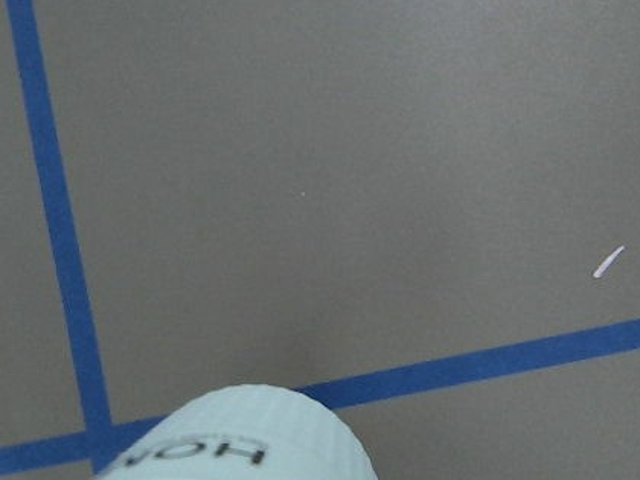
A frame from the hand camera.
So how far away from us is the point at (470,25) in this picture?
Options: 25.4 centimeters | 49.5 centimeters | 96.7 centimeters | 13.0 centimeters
25.4 centimeters
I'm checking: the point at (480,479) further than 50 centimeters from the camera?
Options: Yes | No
No
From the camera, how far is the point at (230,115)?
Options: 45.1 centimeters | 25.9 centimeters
25.9 centimeters
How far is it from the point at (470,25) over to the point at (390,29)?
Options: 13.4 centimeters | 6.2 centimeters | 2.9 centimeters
2.9 centimeters
